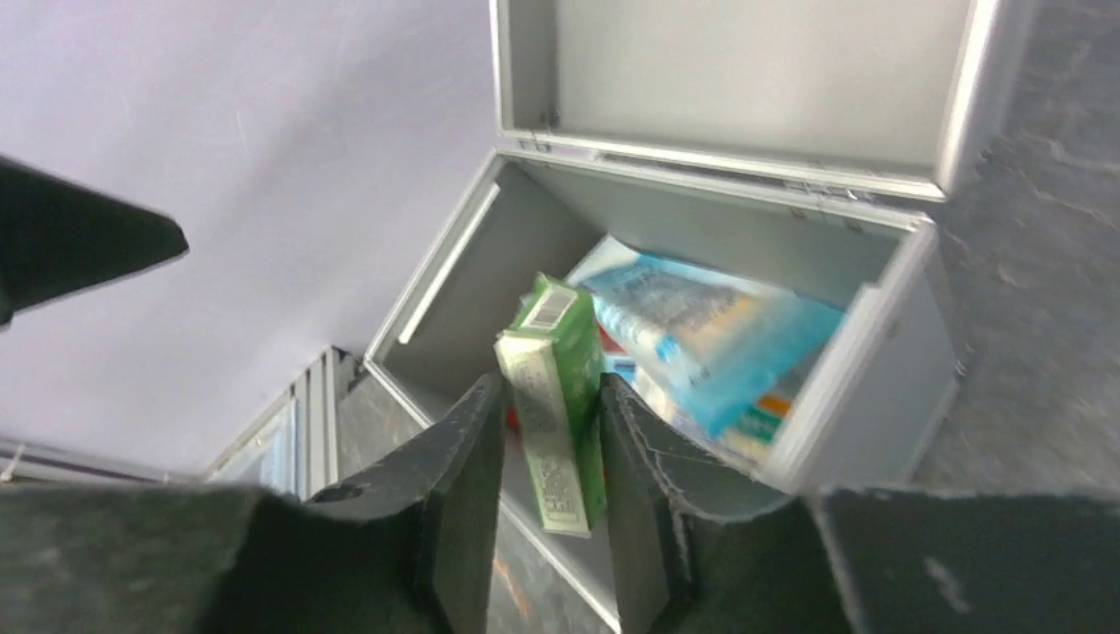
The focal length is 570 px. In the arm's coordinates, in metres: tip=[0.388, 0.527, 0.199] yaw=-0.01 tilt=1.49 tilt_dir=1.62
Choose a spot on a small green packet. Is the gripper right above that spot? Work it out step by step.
Small green packet: pixel (550, 349)
Where the gripper would land: (775, 522)
Gap right in the image ~ 0.017 m (as if seen from straight overhead; perspective puts the point's pixel left of the landing spot)
Gap up in the image ~ -0.008 m (as if seen from straight overhead; perspective puts the point's pixel above the landing spot)
Image right, in the arm's axes = (cos(yaw), sin(yaw)) = (cos(-0.01), sin(-0.01)) = (1.000, -0.010)
Image up, in the arm's axes = (-sin(yaw), cos(yaw)) = (0.010, 1.000)
Move = gap right * image right + gap up * image up = 0.017 * (1.000, -0.010) + (-0.008) * (0.010, 1.000) = (0.017, -0.008) m
Target = tip + move = (0.388, 0.527) + (0.017, -0.008) = (0.405, 0.519) m
Length of the move = sqrt(0.017**2 + (-0.008)**2) = 0.019 m
Lined up (within 0.02 m)? 0.019 < 0.02, so yes
